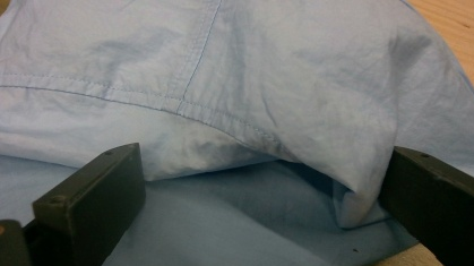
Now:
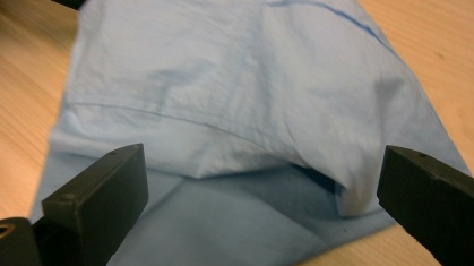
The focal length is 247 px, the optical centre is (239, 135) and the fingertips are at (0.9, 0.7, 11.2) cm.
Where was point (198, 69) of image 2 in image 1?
[156, 40]
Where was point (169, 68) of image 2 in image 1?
[118, 39]
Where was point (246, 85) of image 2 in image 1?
[215, 56]
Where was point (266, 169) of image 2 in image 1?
[240, 166]
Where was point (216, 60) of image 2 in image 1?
[180, 29]
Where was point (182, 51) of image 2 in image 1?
[136, 18]
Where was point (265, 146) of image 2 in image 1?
[237, 135]
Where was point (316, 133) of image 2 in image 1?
[307, 113]
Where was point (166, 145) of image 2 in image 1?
[112, 138]
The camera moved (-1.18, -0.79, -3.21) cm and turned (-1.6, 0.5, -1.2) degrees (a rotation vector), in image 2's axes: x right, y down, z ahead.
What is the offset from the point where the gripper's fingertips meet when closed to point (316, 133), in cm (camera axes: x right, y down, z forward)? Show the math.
Match in image 1: (307, 113)
Lens distortion: small
With the camera's turn undone = (307, 113) rotated by (1.6, -0.5, 1.2) degrees = (305, 107)
Disparity in y = 107 − 133 = -26 px
Pixels from centre = 107 − 135 = -28 px
Depth = (focal length × move down − pixels from centre × move ahead) / disparity = (247 × (-0.79) − (-28) × (-3.21)) / (-26) = (-195.13 − 89.88) / (-26) = -285.01 / (-26) = 11.0 cm
Right of the camera = (x − centre x) × depth / focal length = (316 − 239) × 11.0 / 247 = 3.4 cm
Down from the camera = (y − centre y) × depth / focal length = (133 − 135) × 11.0 / 247 = -0.1 cm
Offset = (right, down, depth) − fingertips = (3.4, -0.1, 11.0) − (0.9, 0.7, 11.2) = (2.5, -0.8, -0.2) cm
Would closing now pinch that exact spot? maybe
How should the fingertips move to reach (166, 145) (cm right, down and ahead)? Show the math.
Match in image 1: (112, 138)
Lens distortion: small
With the camera's turn undone = (112, 138) rotated by (1.6, -0.5, 1.2) degrees = (109, 128)
Disparity in x = 109 − 166 = -57 px
Pixels from centre = 109 − 239 = -130 px
Depth = (focal length × move right − pixels from centre × move ahead) / disparity = (247 × (-1.18) − (-130) × (-3.21)) / (-57) = (-291.46 − 417.3) / (-57) = -708.76 / (-57) = 12.4 cm
Right of the camera = (x − centre x) × depth / focal length = (166 − 239) × 12.4 / 247 = -3.7 cm
Down from the camera = (y − centre y) × depth / focal length = (145 − 135) × 12.4 / 247 = 0.5 cm
Offset = (right, down, depth) − fingertips = (-3.7, 0.5, 12.4) − (0.9, 0.7, 11.2) = (-4.6, -0.2, 1.2) cm
Would closing now pinch that exact spot? maybe
